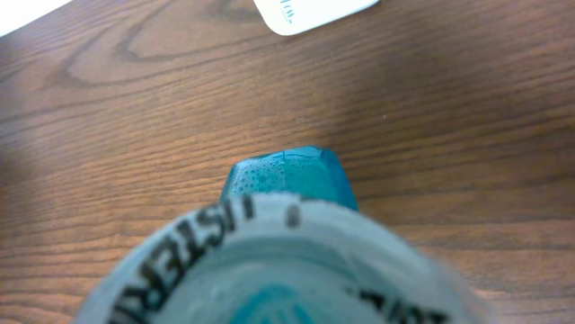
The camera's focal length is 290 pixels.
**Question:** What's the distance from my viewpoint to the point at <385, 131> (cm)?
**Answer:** Roughly 18.5 cm

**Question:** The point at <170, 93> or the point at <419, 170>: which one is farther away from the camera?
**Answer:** The point at <170, 93>

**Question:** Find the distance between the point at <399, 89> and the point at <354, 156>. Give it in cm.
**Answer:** Roughly 5.2 cm

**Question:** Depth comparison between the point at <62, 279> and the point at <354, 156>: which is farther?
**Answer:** The point at <62, 279>

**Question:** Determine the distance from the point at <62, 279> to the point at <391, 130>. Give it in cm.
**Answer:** Roughly 29.7 cm

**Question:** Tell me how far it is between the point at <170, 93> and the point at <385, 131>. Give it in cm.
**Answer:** Roughly 18.3 cm

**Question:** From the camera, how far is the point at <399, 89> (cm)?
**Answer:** Roughly 18.7 cm

